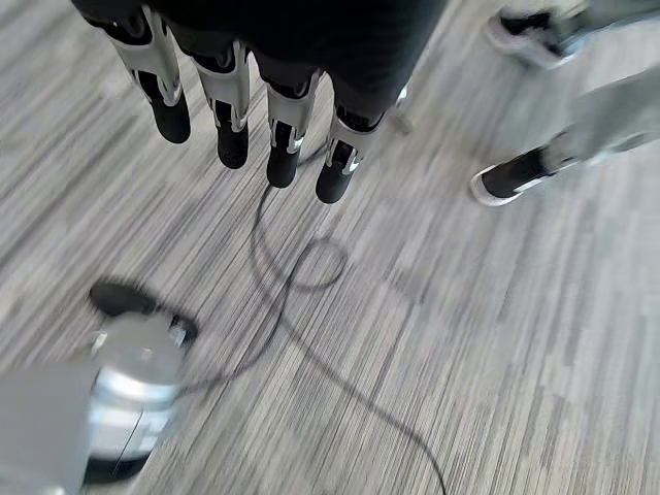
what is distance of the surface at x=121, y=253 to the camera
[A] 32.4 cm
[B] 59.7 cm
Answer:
B
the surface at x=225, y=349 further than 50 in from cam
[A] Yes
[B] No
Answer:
B
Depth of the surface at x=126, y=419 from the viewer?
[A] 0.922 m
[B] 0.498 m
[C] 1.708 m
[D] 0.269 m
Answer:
D
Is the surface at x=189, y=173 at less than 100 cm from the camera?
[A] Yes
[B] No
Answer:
A
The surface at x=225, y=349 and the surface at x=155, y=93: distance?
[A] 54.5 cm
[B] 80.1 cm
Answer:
A
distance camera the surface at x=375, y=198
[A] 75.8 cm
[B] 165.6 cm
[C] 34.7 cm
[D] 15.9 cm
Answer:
A
